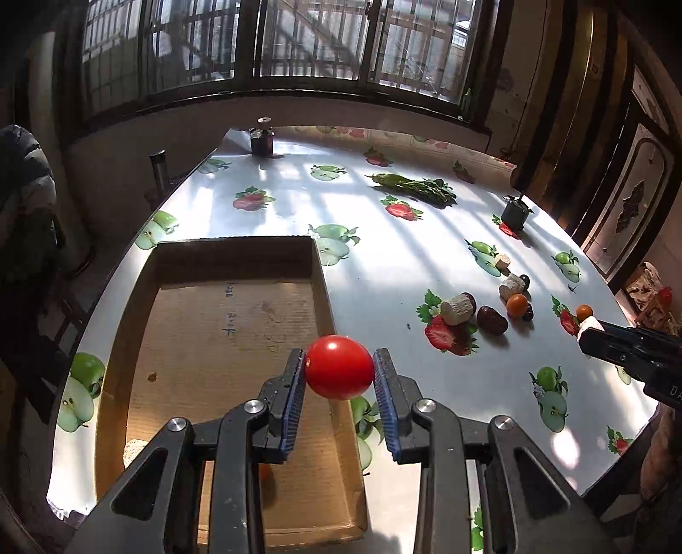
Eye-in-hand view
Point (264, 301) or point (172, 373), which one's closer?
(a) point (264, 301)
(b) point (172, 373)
(b) point (172, 373)
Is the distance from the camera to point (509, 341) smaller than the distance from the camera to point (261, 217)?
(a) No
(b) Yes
(b) Yes
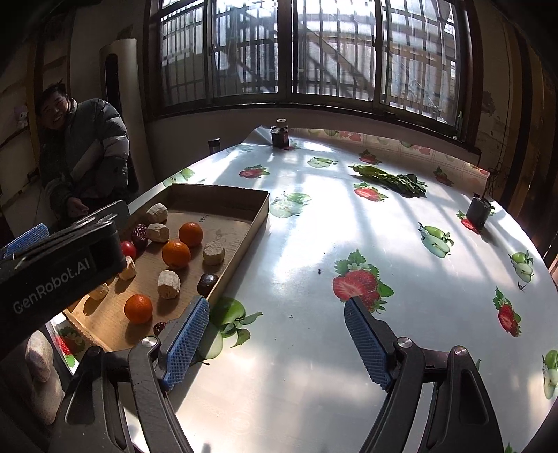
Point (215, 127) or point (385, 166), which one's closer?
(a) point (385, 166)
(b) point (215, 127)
(a) point (385, 166)
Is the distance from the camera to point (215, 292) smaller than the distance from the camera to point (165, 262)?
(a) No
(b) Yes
(b) Yes
